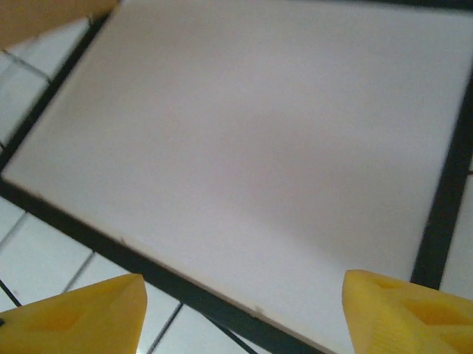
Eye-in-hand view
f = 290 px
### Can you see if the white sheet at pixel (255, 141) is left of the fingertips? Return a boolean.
False

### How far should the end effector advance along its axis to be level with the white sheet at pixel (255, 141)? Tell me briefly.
7.5 inches in the pointing direction.

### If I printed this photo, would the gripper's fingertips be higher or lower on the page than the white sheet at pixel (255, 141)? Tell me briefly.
In the photo, the gripper's fingertips appear lower than the white sheet at pixel (255, 141).

